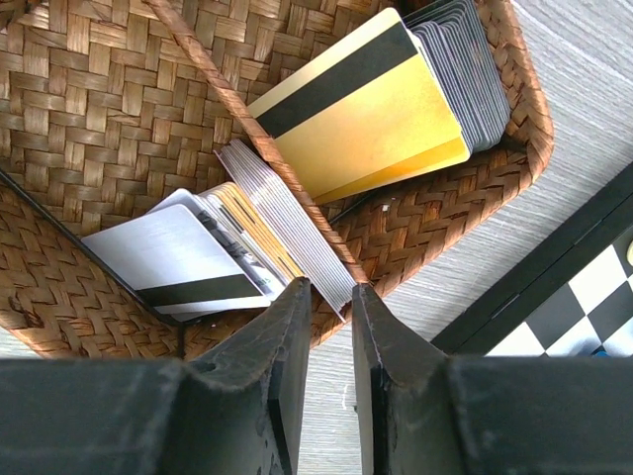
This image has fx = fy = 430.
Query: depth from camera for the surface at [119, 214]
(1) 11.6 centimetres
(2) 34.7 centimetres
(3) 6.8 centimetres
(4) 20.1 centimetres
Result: 4
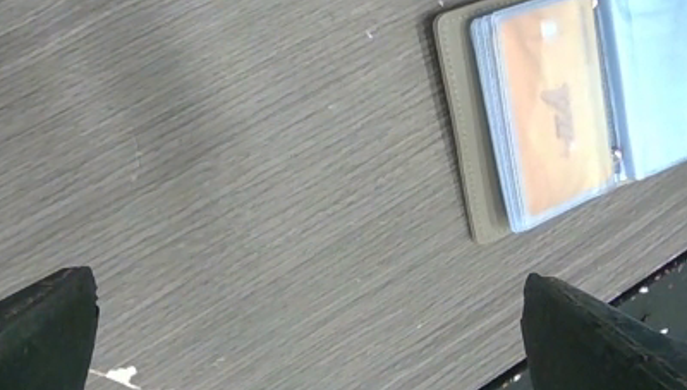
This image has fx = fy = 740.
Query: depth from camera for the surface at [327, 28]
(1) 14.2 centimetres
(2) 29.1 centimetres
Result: 2
